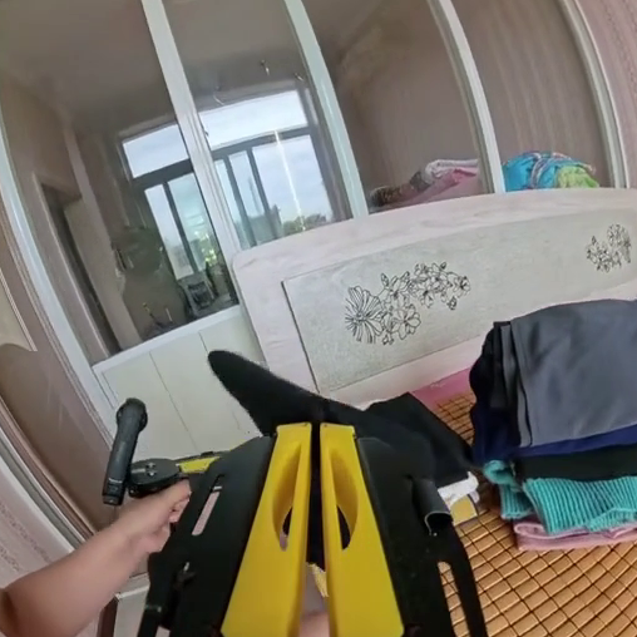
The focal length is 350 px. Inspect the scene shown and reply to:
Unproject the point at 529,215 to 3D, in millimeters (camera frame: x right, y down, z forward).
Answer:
(713, -394, 1098)

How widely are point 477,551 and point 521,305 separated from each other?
940 millimetres

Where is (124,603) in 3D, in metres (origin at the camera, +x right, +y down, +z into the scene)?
(-0.857, 1.162, 1.016)

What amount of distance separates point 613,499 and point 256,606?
59.9 centimetres

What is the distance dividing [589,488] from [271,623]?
2.004 ft

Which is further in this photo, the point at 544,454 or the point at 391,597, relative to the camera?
the point at 544,454

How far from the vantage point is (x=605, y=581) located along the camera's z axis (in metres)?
0.33

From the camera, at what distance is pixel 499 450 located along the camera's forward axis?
0.54 metres

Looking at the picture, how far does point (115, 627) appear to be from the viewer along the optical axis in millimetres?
904

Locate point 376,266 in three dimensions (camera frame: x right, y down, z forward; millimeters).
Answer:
(168, -155, 1032)

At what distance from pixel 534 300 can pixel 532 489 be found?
0.89m

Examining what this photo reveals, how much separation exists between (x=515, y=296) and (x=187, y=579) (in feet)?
4.37

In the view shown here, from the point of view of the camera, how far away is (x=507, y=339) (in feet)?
2.10

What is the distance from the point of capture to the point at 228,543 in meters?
0.06

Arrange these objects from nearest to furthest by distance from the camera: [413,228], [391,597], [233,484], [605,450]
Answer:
[391,597] < [233,484] < [605,450] < [413,228]

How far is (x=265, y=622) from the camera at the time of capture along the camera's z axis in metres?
0.05

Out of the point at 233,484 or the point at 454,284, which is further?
the point at 454,284

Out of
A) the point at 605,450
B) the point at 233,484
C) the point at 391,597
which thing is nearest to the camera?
the point at 391,597

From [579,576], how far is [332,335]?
857mm

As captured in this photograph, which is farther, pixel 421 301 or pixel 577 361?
pixel 421 301

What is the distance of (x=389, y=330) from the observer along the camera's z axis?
3.590 feet

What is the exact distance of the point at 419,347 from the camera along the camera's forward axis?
1.13 m

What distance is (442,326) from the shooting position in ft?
3.70
